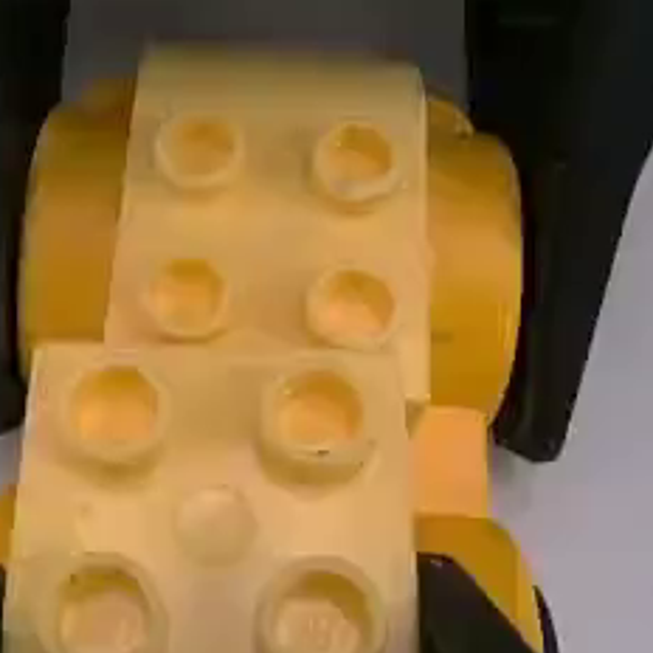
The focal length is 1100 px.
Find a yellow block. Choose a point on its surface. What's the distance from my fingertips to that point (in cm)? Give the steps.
Where the fingertips would meet: pixel (212, 623), depth ≈ 9.5 cm
Yellow block: pixel (212, 648), depth ≈ 8.3 cm
Forward = object depth - fingertip depth = 8.3 - 9.5 = -1.2 cm
Right of the fingertips ≈ 0.0 cm
Down from the fingertips ≈ -0.2 cm
Straight-line distance = sqrt(forward^2 + right^2 + down^2) = sqrt((-1.2)^2 + 0.0^2 + (-0.2)^2) = 1.2 cm
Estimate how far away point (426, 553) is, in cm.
9.3
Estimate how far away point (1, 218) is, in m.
0.120
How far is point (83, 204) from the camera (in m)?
0.115
